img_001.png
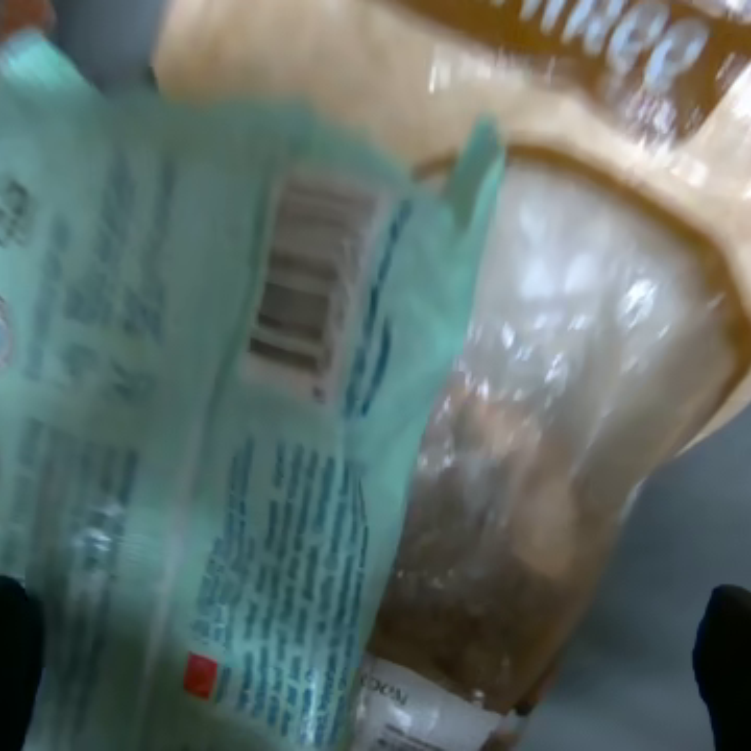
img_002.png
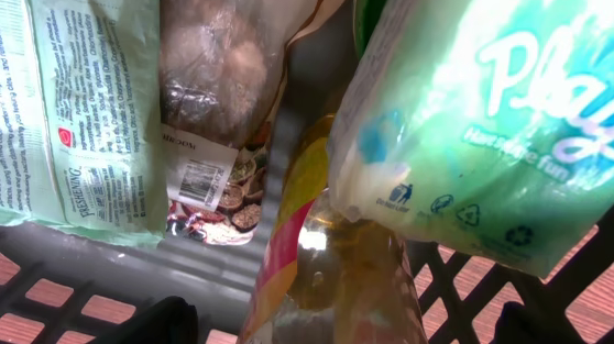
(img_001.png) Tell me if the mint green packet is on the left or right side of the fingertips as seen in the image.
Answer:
left
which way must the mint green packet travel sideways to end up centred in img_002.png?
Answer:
left
